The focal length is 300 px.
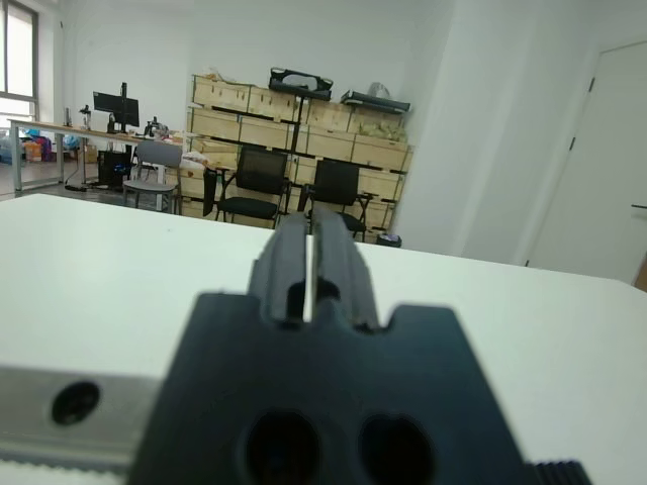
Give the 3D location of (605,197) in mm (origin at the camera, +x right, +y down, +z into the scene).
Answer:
(1924, -306, 1884)

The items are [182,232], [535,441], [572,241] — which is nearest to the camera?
[535,441]

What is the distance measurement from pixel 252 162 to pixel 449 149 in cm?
170.9

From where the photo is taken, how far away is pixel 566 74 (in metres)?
2.254

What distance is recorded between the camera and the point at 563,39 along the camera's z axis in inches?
87.21

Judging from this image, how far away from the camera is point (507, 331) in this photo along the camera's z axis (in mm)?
385

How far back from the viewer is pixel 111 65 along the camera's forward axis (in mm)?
3375

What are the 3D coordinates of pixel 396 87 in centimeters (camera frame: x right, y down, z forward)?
(94.4, -168.0, 317.4)

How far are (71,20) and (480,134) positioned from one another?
15.003 feet

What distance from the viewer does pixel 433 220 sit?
2.675 metres

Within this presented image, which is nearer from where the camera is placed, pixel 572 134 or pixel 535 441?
pixel 535 441

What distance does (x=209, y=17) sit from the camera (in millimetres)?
3009

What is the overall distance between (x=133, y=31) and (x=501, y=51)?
370.8cm

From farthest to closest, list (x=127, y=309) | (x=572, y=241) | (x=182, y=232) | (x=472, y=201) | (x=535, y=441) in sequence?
(x=472, y=201) > (x=572, y=241) > (x=182, y=232) > (x=127, y=309) > (x=535, y=441)

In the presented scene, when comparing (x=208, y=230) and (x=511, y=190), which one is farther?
(x=511, y=190)

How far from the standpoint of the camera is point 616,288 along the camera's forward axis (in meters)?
0.683

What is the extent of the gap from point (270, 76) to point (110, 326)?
3.069m

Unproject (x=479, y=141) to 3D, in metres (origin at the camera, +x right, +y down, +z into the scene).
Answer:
(1.427, -0.857, 2.475)

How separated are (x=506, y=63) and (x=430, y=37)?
2.341 ft

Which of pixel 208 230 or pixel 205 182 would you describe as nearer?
pixel 208 230

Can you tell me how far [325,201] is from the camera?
2.709 metres

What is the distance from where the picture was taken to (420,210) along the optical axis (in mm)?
2682

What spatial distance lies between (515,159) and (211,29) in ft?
10.287
